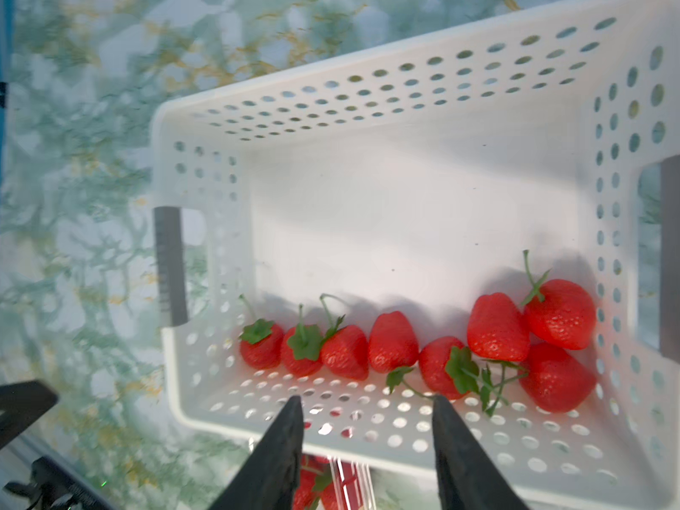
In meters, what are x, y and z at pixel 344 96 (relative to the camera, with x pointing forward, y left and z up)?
(0.181, -0.004, 0.095)

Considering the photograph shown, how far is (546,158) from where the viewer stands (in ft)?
0.624

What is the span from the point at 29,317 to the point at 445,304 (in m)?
0.548

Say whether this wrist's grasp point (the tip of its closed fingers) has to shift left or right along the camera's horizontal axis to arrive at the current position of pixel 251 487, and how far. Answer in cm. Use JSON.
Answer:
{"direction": "left", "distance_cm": 2.7}

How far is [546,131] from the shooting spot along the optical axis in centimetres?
19.0

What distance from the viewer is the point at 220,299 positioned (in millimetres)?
242

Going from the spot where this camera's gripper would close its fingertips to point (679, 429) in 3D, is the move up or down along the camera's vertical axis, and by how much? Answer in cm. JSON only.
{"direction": "down", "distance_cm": 2.2}

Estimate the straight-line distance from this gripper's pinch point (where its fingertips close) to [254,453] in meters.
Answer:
0.034

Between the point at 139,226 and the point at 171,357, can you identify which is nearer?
the point at 171,357

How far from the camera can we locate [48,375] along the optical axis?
0.409 metres

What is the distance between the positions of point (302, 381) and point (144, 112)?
0.318 metres

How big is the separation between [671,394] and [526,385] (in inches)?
2.74

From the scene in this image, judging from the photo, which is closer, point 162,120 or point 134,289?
point 162,120

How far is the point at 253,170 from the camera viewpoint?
0.276 meters

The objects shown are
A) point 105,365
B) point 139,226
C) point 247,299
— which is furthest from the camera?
point 105,365

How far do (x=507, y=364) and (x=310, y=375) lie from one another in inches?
5.65

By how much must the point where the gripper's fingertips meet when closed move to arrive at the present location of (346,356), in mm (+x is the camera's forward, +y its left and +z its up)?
(120, 0, -22)

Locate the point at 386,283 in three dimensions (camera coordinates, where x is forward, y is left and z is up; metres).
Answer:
(0.233, -0.040, -0.022)

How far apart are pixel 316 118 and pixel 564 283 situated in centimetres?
19.7

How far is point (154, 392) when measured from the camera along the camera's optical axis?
339 millimetres

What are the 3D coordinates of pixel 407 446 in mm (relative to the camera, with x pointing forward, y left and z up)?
(165, -40, -104)

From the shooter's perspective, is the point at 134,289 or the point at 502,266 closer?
the point at 502,266

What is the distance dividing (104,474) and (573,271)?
550mm

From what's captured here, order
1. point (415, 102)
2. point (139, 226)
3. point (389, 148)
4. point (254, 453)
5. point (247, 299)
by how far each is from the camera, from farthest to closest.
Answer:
1. point (139, 226)
2. point (247, 299)
3. point (389, 148)
4. point (415, 102)
5. point (254, 453)

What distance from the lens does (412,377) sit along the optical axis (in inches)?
8.23

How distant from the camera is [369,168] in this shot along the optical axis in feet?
0.769

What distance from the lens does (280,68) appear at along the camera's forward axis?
261 mm
